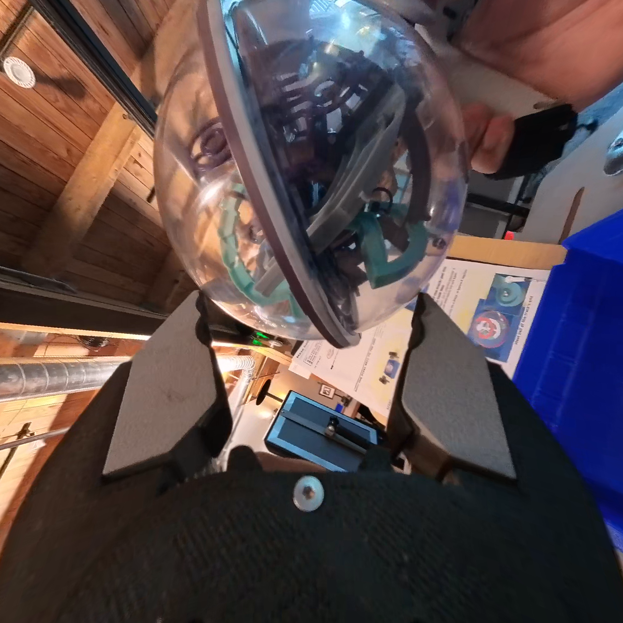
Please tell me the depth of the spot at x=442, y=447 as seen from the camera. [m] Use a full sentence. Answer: Relative to the camera, the spot at x=442, y=447 sits at a depth of 0.061 m.
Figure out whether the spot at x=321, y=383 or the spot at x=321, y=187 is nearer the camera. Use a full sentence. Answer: Comparing the spot at x=321, y=187 with the spot at x=321, y=383, the nearer to the camera is the spot at x=321, y=187.
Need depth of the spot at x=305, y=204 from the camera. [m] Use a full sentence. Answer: The depth of the spot at x=305, y=204 is 0.080 m.
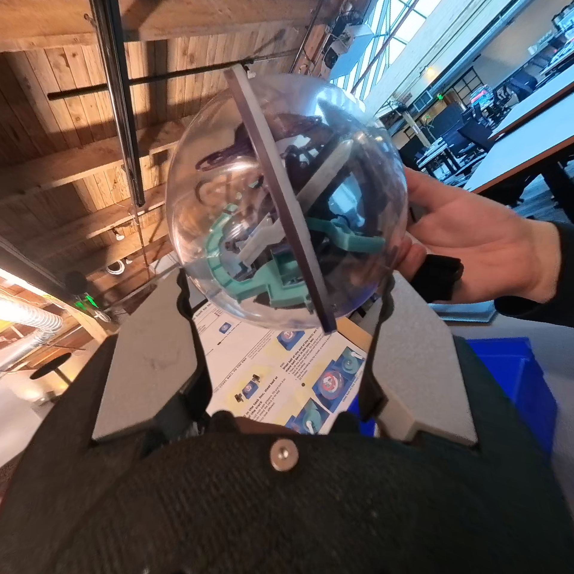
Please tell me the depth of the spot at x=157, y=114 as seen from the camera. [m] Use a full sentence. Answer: Relative to the camera, the spot at x=157, y=114 sits at a depth of 2.947 m.
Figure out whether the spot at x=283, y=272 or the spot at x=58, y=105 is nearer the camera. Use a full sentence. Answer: Comparing the spot at x=58, y=105 with the spot at x=283, y=272, the nearer to the camera is the spot at x=283, y=272.
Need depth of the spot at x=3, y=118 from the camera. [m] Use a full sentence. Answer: The depth of the spot at x=3, y=118 is 1.971 m.
